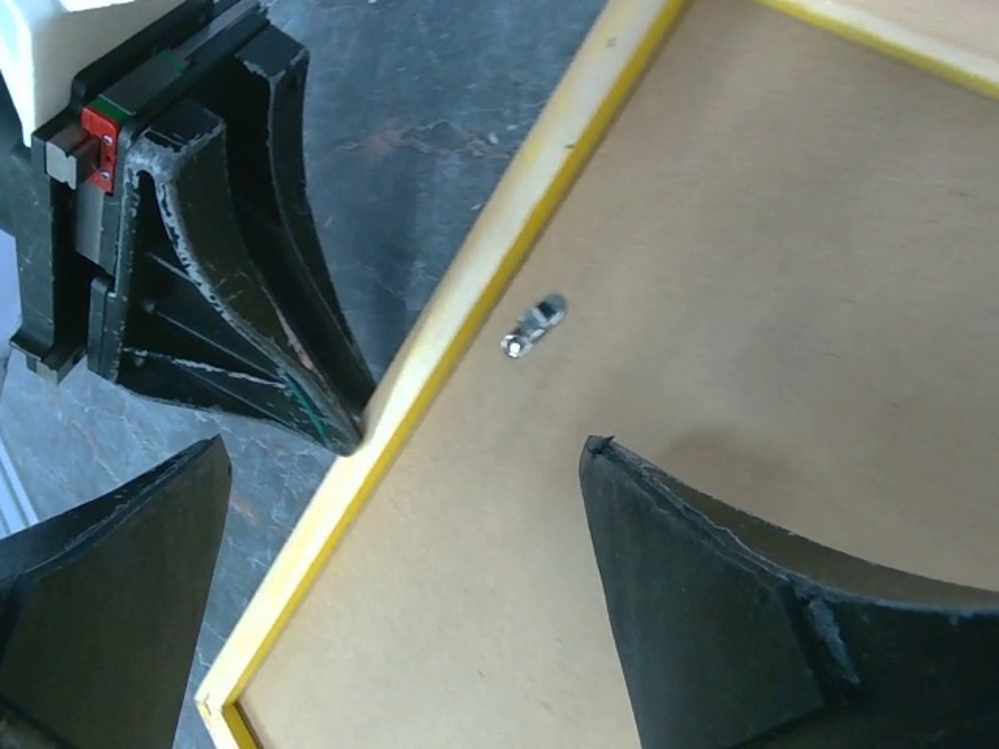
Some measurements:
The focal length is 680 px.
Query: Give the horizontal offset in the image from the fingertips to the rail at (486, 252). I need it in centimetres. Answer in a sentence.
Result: The off-center distance of the rail at (486, 252) from the gripper centerline is 2.3 centimetres to the right.
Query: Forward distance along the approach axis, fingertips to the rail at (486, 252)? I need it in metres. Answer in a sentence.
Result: In the pointing direction, the distance still to close between the jaws and the rail at (486, 252) is 0.070 metres.
